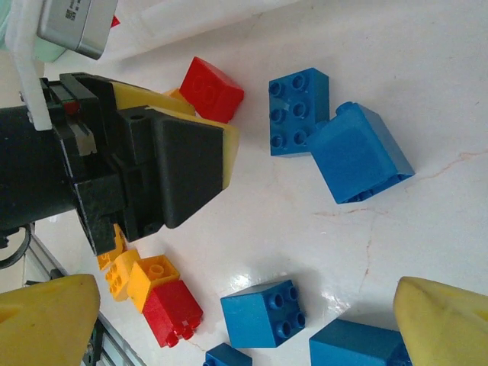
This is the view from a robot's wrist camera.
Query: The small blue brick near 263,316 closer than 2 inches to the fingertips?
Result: No.
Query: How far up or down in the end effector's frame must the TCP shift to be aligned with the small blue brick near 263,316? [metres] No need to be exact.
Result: Shift 0.08 metres down.
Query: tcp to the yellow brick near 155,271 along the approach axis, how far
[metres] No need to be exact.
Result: 0.15 metres.
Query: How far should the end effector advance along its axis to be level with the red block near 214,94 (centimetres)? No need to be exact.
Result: Estimated 16 centimetres.
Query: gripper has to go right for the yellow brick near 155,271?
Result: No.
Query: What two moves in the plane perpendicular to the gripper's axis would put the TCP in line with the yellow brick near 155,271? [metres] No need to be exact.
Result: Go 0.09 metres to the left and 0.13 metres down.
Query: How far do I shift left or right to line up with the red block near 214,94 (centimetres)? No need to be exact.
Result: Close to 2 centimetres to the left.
